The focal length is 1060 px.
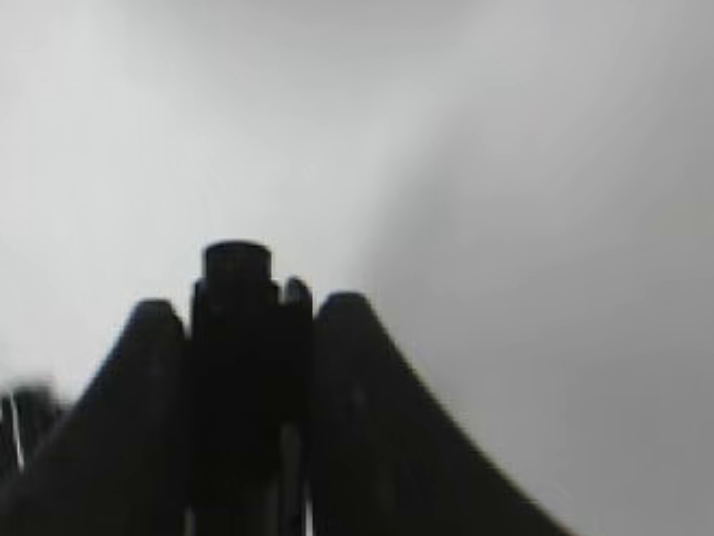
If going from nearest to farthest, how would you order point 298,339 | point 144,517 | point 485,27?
point 144,517, point 298,339, point 485,27

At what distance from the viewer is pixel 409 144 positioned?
0.179 metres

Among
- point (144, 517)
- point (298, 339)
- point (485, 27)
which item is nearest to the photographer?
point (144, 517)

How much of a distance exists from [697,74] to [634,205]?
23mm

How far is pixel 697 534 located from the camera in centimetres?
19.7

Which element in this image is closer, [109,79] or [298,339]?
[298,339]

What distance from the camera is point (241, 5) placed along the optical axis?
0.172 metres

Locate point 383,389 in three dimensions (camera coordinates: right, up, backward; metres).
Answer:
(0.002, -0.011, -0.098)

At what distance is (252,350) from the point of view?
0.110 m

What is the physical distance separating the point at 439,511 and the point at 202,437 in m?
0.038

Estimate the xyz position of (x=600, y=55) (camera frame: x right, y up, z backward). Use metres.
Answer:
(0.040, 0.035, -0.176)

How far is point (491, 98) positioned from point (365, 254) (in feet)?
0.111

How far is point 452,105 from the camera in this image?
0.582 feet

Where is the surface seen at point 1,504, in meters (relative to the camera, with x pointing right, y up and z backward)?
(-0.026, -0.017, -0.079)

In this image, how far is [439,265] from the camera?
18.5 cm

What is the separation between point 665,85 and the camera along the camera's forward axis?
177 millimetres

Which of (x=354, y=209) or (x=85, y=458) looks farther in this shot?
(x=354, y=209)

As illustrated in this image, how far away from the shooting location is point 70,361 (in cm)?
18.8

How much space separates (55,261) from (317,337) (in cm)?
9.0

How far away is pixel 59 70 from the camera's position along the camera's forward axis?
0.572ft

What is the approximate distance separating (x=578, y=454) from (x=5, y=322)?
4.05 inches

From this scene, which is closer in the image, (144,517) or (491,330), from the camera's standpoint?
(144,517)

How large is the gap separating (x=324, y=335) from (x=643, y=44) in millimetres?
94
